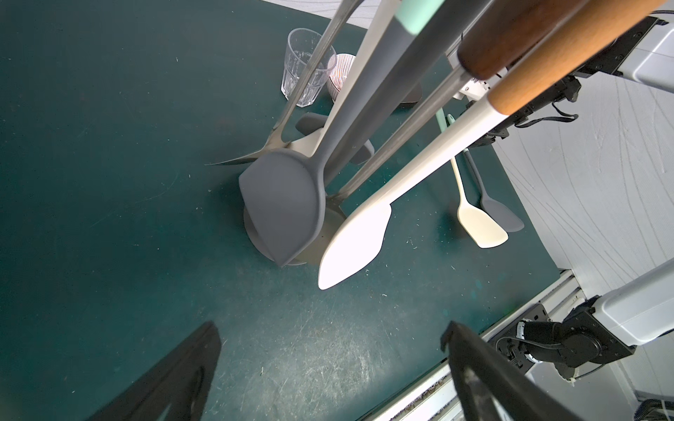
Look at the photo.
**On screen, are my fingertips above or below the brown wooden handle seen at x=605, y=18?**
below

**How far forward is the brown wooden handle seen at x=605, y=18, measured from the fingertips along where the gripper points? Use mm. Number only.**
20

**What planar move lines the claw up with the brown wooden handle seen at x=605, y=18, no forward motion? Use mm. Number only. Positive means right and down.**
77, -102

